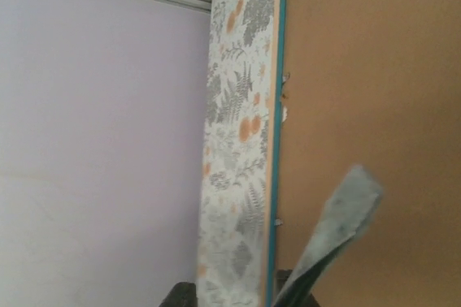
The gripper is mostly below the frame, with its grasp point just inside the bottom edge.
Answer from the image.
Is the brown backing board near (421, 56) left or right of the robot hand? I'd say right.
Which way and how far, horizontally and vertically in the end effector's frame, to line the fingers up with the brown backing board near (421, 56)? It's 0.145 m right and 0.043 m up.
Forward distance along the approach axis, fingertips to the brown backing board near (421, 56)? 0.199 m in the pointing direction.
